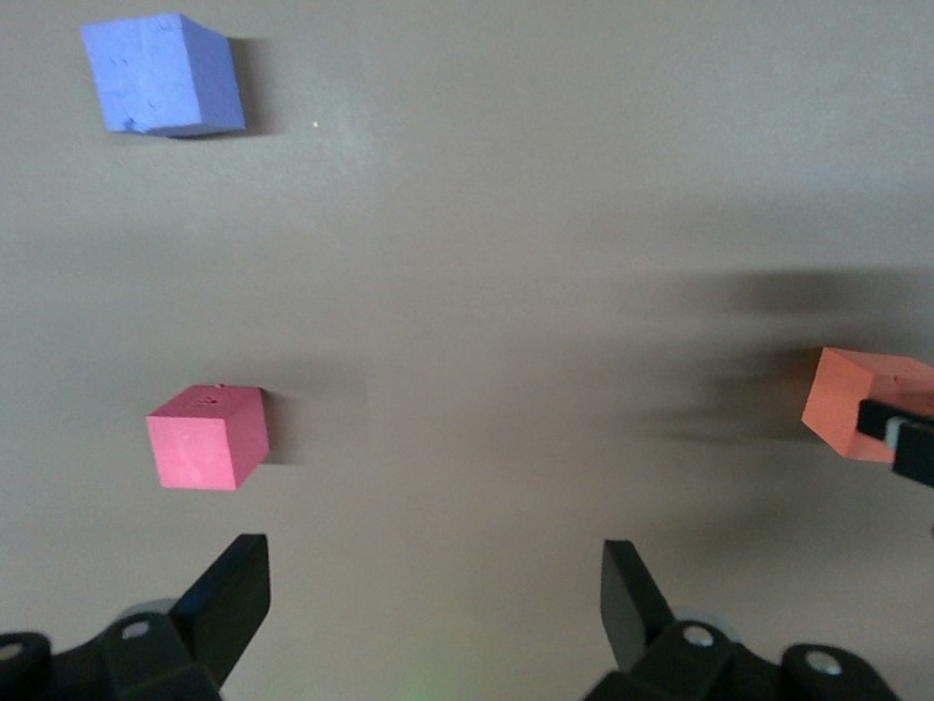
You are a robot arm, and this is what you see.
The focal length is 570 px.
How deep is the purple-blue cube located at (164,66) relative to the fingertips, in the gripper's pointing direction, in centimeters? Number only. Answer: 18.4
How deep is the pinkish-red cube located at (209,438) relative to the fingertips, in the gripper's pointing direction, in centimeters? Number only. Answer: 24.2
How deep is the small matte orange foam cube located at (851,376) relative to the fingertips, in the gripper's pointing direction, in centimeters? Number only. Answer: 21.4
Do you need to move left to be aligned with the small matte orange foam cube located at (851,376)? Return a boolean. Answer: false
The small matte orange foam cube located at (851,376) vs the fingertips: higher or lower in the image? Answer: higher
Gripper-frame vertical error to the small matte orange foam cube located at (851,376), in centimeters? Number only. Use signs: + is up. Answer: 3.1
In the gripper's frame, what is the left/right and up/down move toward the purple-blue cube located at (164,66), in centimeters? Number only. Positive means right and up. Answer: [-17.1, 21.7]
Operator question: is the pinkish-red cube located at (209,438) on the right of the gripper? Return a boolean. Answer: false
